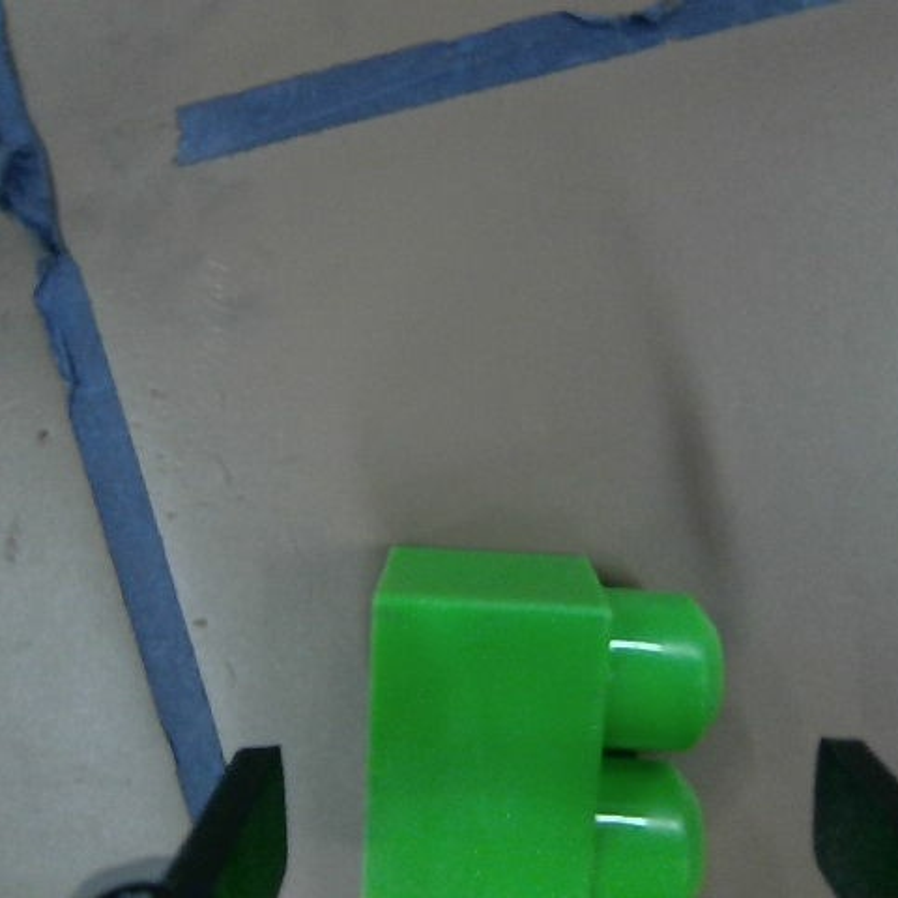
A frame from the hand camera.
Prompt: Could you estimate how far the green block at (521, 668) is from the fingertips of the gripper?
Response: Close to 3.4 cm.

